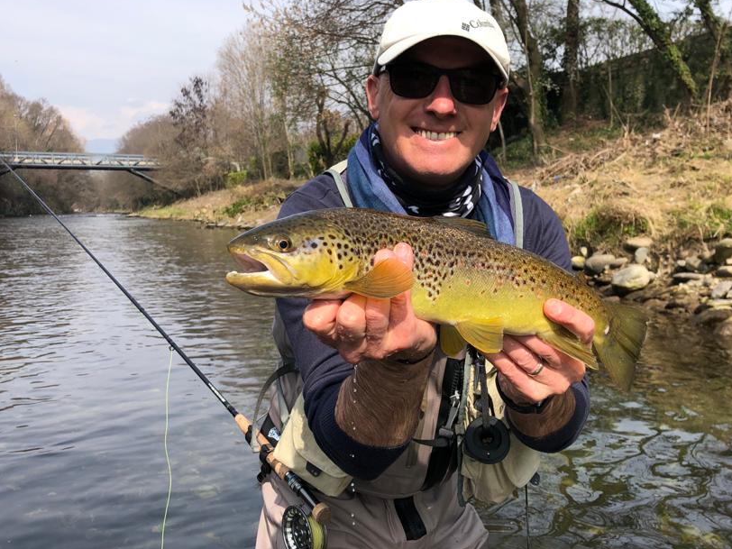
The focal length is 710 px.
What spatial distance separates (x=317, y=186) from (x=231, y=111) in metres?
54.0

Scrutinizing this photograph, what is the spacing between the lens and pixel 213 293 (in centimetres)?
1517

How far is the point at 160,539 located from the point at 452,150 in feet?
11.9

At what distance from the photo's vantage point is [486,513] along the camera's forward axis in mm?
5247

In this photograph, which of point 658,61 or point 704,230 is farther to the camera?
point 658,61

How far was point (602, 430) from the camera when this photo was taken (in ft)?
21.8

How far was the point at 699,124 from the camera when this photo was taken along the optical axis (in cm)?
1551

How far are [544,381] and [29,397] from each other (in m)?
7.00

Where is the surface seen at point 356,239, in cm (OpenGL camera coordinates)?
(-3, 10, -204)

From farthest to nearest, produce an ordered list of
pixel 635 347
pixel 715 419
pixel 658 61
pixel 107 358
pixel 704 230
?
pixel 658 61 > pixel 704 230 > pixel 107 358 > pixel 715 419 > pixel 635 347

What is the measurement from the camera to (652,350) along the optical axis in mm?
9208

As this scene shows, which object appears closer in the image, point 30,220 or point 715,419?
point 715,419

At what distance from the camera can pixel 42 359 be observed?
367 inches

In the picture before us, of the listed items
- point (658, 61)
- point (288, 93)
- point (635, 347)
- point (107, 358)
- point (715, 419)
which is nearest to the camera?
point (635, 347)

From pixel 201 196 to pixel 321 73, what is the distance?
123 ft

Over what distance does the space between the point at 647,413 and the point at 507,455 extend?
4872 mm

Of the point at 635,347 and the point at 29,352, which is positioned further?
the point at 29,352

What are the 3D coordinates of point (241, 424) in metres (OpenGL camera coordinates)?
(-0.71, -0.85, -4.00)

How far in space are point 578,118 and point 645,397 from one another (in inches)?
788

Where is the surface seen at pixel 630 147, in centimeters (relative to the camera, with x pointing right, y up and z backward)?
(616, 296, -1644)

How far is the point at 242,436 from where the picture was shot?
257 inches

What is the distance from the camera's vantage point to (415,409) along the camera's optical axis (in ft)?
7.11

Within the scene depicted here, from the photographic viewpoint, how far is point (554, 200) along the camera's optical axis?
14855 mm
